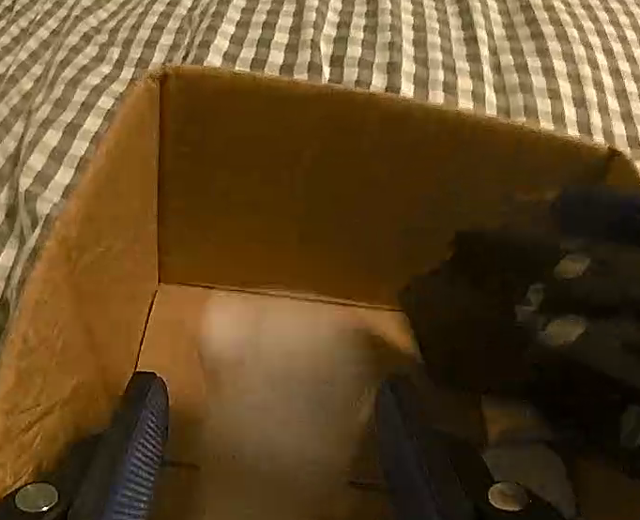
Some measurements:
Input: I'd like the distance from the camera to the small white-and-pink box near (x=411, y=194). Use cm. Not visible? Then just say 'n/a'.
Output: n/a
Input: I'd like to know the distance between point (x=362, y=280) and point (x=412, y=162). Use cm.
Output: Roughly 6.0 cm.
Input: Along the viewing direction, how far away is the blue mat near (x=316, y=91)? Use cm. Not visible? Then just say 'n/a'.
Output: n/a
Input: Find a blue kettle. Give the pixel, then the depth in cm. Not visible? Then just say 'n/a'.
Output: n/a
Input: Does this frame include the open cardboard box? Return a boolean.
Output: True
